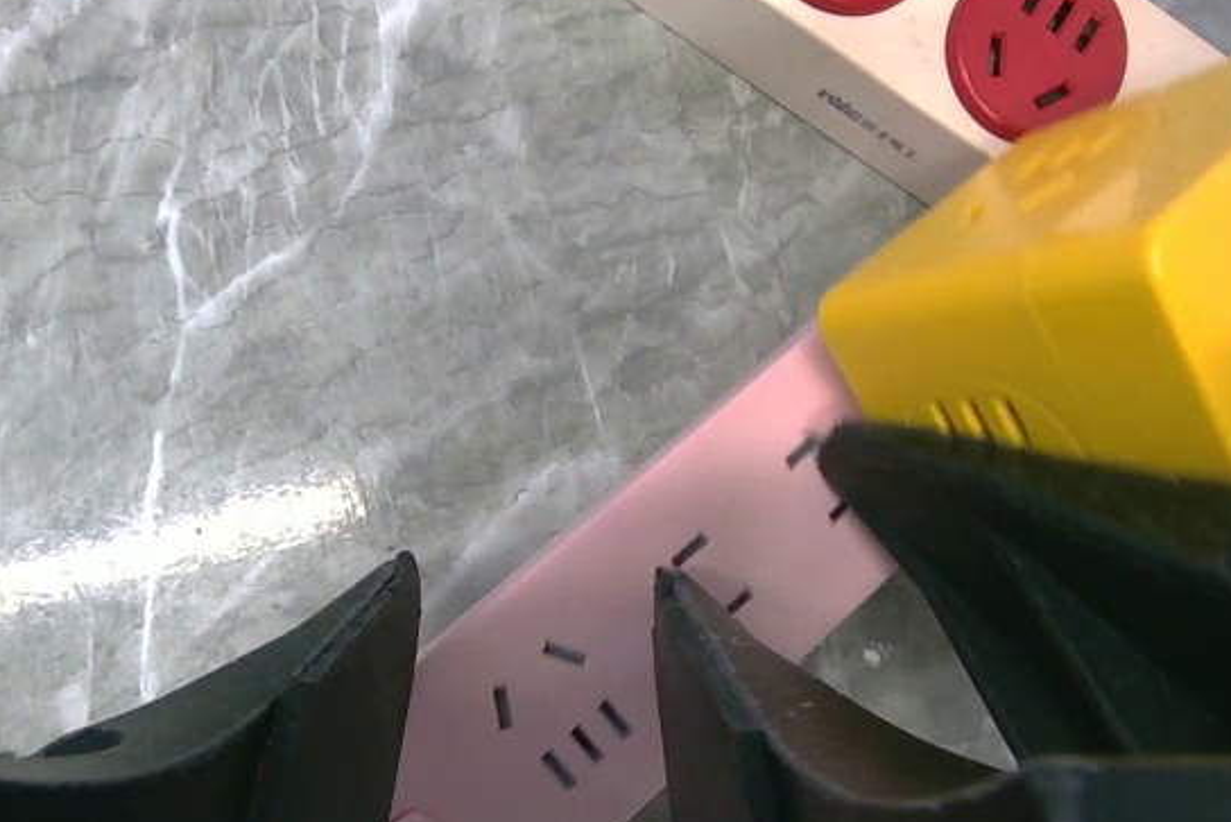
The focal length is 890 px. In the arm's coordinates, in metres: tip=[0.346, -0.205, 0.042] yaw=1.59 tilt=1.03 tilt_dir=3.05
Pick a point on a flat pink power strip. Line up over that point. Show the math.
Flat pink power strip: at (594, 678)
Going straight down, the gripper lands at: (531, 584)
Error right in the picture: about 0.012 m
Error up in the picture: about -0.015 m
Picture right, in the arm's axes = (cos(yaw), sin(yaw)) = (cos(1.59), sin(1.59)) = (-0.019, 1.000)
Picture up, in the arm's axes = (-sin(yaw), cos(yaw)) = (-1.000, -0.019)
Move = error right * picture right + error up * picture up = 0.012 * (-0.019, 1.000) + (-0.015) * (-1.000, -0.019) = (0.015, 0.012) m
New position = tip + move = (0.346, -0.205) + (0.015, 0.012) = (0.361, -0.193) m
Distance to move = sqrt(0.015^2 + 0.012^2) = 0.019 m
Lined up before the move (within 0.02 m)? 0.019 < 0.02, so yes
